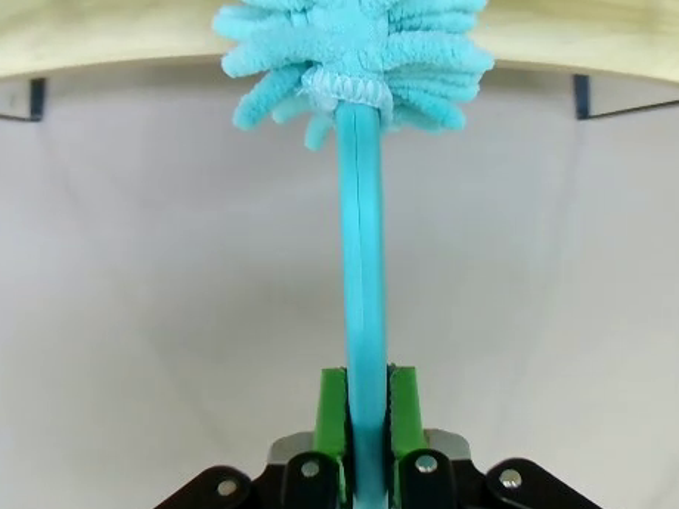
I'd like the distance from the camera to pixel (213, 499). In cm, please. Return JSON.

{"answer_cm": 10}

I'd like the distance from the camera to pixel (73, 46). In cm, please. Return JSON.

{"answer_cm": 18}

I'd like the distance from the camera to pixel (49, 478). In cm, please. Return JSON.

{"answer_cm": 38}

